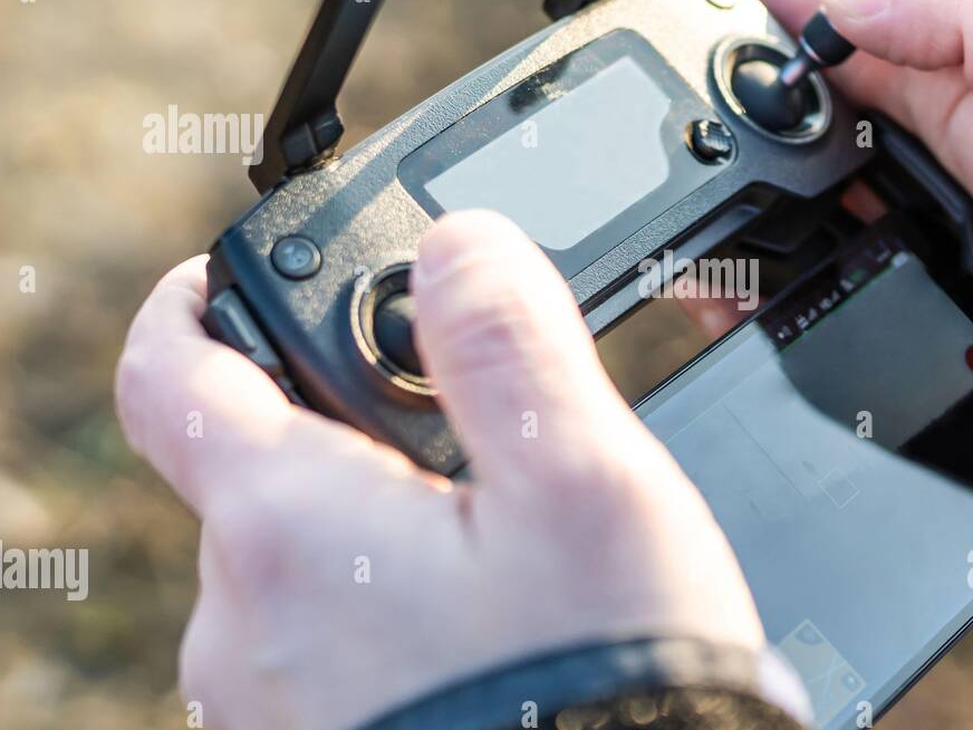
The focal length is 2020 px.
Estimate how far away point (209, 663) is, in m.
0.314
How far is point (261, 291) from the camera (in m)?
0.348
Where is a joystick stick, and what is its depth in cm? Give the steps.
Location: (789, 78)
Edges: (748, 116), (837, 30)
Span in pixels = √((837 - 748)² + (116 - 30)²) = 124 px
True span ≈ 2.5 cm
Depth = focal length × true span / span in pixels = 2020 × 2.5 / 124 = 40.7 cm
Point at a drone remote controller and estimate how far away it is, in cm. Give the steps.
Location: (561, 162)
Edges: (213, 257), (844, 54)
Span in pixels = √((844 - 213)² + (257 - 54)²) = 663 px
True span ≈ 12.5 cm
Depth = focal length × true span / span in pixels = 2020 × 12.5 / 663 = 38.1 cm
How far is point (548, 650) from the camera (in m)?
0.294
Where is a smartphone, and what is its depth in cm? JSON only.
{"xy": [883, 459], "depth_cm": 39.0}
